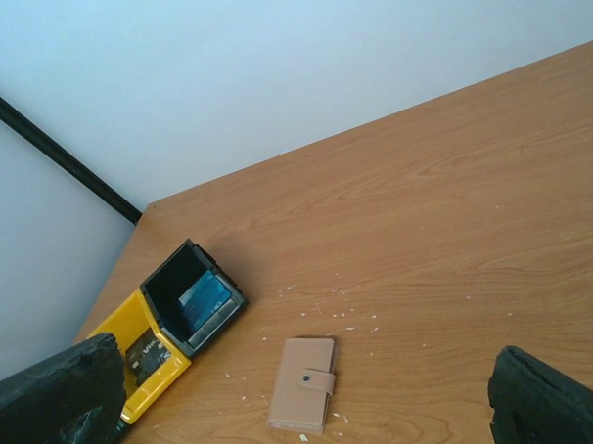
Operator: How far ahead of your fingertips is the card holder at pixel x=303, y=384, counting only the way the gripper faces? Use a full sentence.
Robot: Along the tool axis, the card holder at pixel x=303, y=384 sits beyond the tool tip by 24.6 centimeters.
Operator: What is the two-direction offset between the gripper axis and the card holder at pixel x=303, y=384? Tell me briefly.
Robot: Move the gripper 0.6 centimeters left and 30.6 centimeters down.
